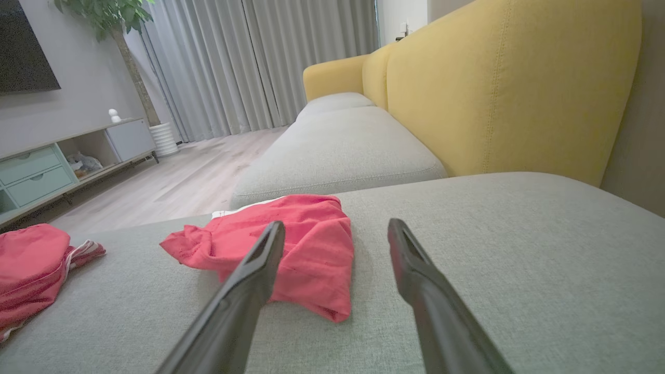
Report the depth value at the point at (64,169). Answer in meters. Roughly 1.776 meters.
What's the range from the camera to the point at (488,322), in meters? Roughly 0.187 meters.
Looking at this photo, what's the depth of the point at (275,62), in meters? Roughly 3.253 meters.
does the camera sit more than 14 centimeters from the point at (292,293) Yes.
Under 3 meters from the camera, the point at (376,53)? Yes.
